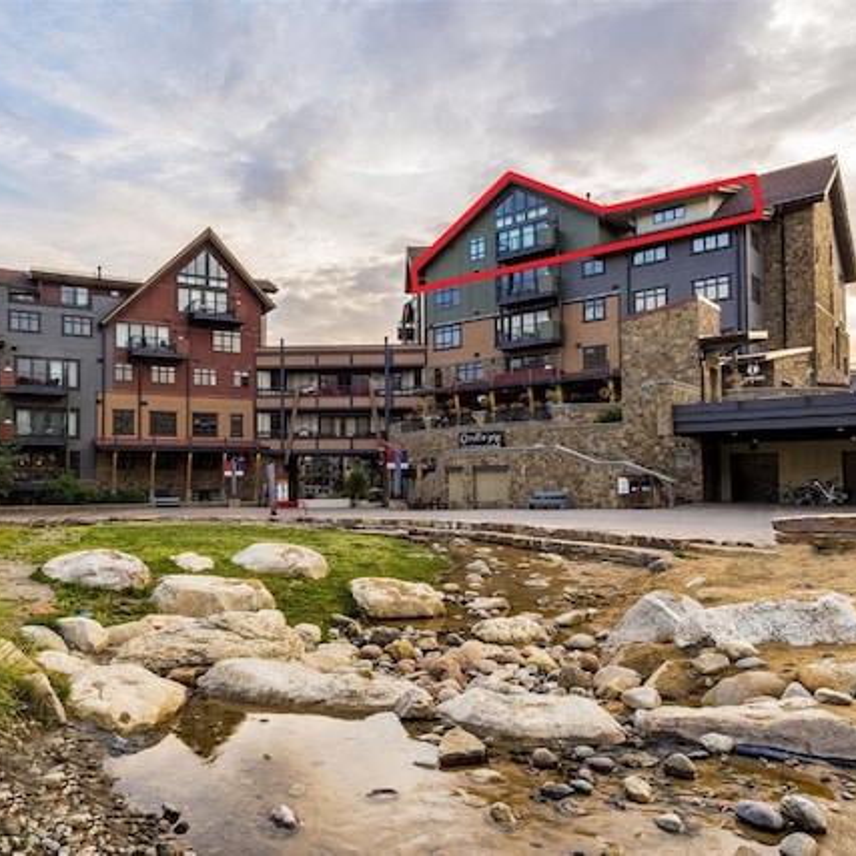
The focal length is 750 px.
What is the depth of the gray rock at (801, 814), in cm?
475.4
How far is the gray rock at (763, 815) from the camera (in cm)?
478.5
